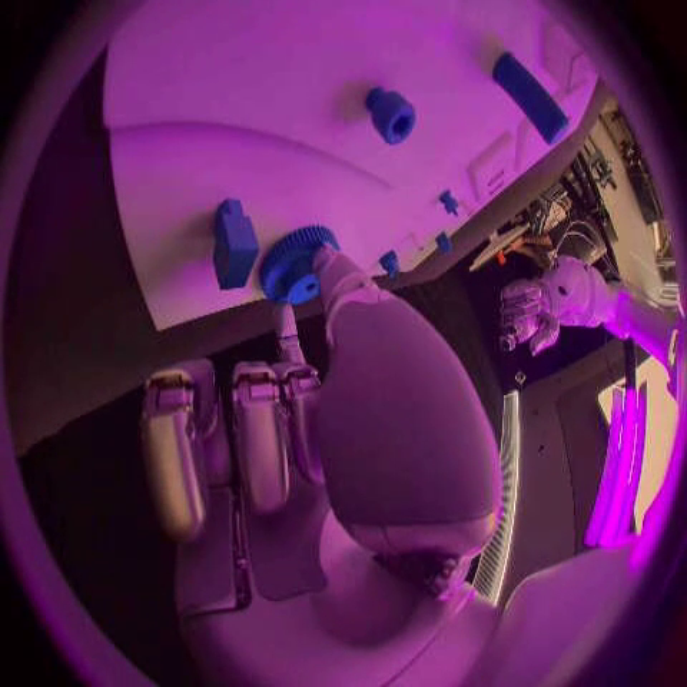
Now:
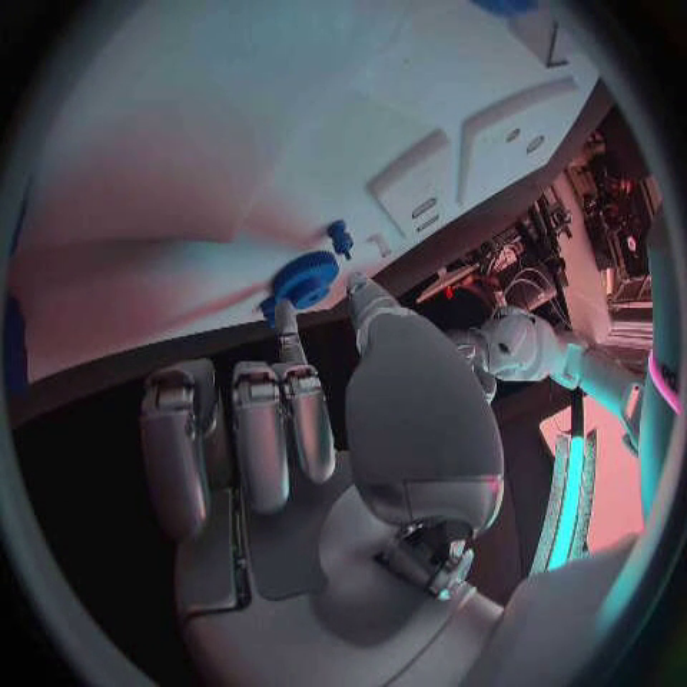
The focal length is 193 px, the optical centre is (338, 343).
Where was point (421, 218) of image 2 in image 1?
[493, 185]
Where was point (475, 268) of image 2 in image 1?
[526, 228]
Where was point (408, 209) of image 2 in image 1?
[487, 180]
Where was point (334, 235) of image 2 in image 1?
[446, 200]
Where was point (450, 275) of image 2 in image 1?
[502, 238]
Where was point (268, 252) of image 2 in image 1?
[407, 211]
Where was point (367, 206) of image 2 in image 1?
[464, 179]
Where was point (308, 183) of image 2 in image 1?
[444, 166]
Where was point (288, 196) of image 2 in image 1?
[433, 173]
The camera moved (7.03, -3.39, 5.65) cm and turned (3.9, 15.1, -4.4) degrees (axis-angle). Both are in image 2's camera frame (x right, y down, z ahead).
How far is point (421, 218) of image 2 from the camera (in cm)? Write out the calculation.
In image 1: (493, 185)
Lens distortion: too large to triangulate
Depth ~ 15.1 cm
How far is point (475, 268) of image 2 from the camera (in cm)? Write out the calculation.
In image 1: (526, 228)
Lens distortion: too large to triangulate
Depth ~ 119.0 cm
